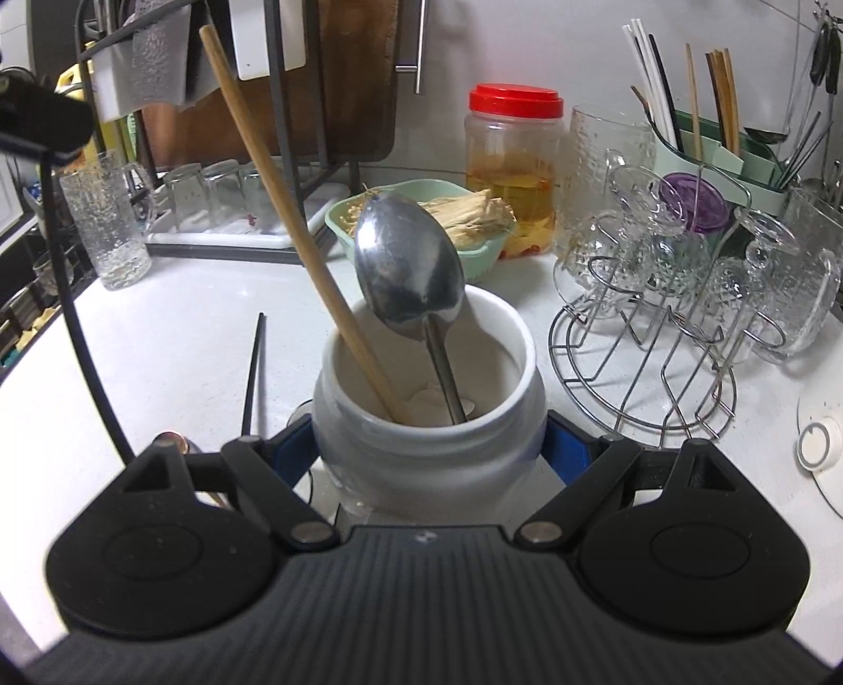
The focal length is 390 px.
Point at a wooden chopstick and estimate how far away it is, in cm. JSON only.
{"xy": [279, 193], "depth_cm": 9.5}
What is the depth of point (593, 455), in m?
0.09
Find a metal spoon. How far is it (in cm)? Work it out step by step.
Pixel: (411, 276)
Endpoints: (390, 328), (464, 280)
Apparent span = √((464 − 390)² + (328 − 280)²) = 88 px
Actual span ≈ 2.8 cm
Distance = focal length × actual span / apparent span = 390 × 2.8 / 88 = 12.4 cm
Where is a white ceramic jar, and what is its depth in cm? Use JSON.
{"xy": [449, 474], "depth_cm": 9.1}
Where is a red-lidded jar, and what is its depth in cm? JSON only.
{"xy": [513, 124], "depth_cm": 30.8}
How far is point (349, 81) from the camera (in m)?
0.34
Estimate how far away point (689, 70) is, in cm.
25.6
